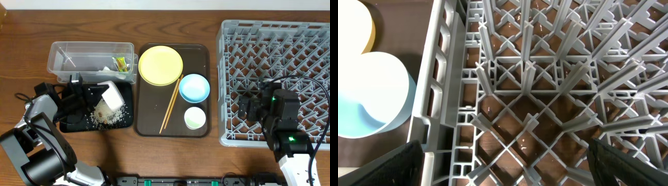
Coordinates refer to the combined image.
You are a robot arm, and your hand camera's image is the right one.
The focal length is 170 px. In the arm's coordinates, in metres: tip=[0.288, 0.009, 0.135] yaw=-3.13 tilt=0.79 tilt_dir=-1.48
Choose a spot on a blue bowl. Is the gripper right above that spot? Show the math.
Blue bowl: at (373, 98)
Going straight down, the gripper lands at: (509, 154)
Gap right in the picture ≈ -0.218 m
Gap up in the picture ≈ 0.082 m
Picture right, in the arm's axes = (cos(yaw), sin(yaw)) = (cos(-3.13), sin(-3.13)) = (-1.000, -0.012)
Picture up, in the arm's axes = (-sin(yaw), cos(yaw)) = (0.012, -1.000)
Move = gap right × picture right + gap up × picture up = -0.218 × (-1.000, -0.012) + 0.082 × (0.012, -1.000) = (0.219, -0.079) m
Goal = tip + move = (0.288, 0.009) + (0.219, -0.079) = (0.507, -0.070) m
Length of the move = √(0.219² + (-0.079)²) = 0.233 m
Lined up (within 0.02 m)? 0.233 ≥ 0.02, so no
